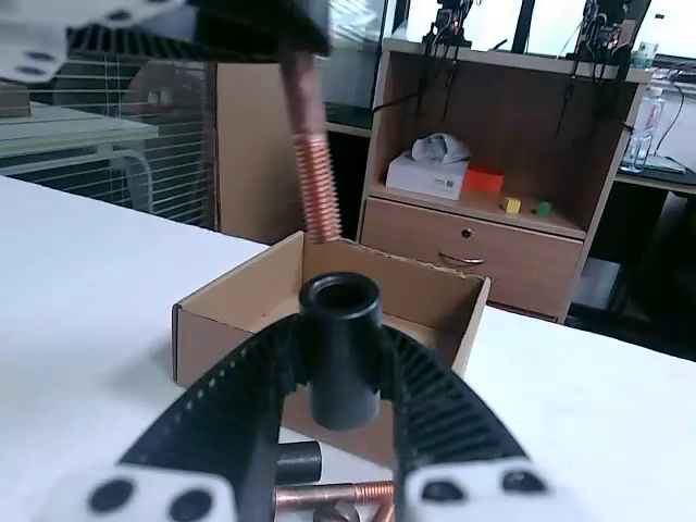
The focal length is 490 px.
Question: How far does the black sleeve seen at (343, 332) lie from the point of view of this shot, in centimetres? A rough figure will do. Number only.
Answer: 12

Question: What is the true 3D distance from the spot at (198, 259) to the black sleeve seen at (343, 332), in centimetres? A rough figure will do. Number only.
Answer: 37

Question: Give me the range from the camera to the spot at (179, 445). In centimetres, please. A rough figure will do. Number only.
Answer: 9

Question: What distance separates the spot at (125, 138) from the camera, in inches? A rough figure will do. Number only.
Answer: 41

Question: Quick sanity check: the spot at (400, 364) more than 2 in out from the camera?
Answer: yep

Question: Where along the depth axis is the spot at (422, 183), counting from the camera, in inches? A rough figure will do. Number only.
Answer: 48

